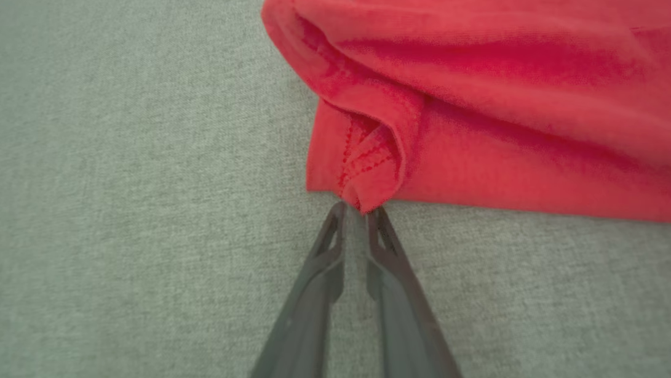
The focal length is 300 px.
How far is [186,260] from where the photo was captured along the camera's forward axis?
0.358ft

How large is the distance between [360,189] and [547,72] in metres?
0.074

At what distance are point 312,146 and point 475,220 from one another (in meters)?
0.059

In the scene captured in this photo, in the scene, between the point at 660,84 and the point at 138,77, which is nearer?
the point at 660,84

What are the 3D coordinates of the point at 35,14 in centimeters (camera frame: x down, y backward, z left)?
(-12.0, -20.2, 20.6)

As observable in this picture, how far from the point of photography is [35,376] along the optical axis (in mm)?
110

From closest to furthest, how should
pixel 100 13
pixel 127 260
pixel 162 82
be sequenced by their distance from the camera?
pixel 127 260, pixel 162 82, pixel 100 13

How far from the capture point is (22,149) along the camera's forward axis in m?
0.150

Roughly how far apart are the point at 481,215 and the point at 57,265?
160 mm

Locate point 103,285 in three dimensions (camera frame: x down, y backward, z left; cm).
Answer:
(3.5, -11.4, 8.5)

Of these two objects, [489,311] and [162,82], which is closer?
[489,311]

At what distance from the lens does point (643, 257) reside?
0.269 feet

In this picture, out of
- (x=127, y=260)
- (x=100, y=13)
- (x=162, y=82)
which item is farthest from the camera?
(x=100, y=13)

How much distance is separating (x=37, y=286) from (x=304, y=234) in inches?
4.38

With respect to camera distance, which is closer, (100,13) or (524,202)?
(524,202)

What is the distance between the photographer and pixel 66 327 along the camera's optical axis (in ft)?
0.369

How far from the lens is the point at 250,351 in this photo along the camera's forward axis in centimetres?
9.6

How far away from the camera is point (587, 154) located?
8.8 centimetres

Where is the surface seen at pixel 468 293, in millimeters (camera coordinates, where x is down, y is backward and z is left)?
(31, -88, -39)

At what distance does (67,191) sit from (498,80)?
6.94 inches

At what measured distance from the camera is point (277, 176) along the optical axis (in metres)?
0.112

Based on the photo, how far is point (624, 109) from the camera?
8.9 cm

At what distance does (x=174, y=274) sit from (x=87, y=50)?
14.6 centimetres
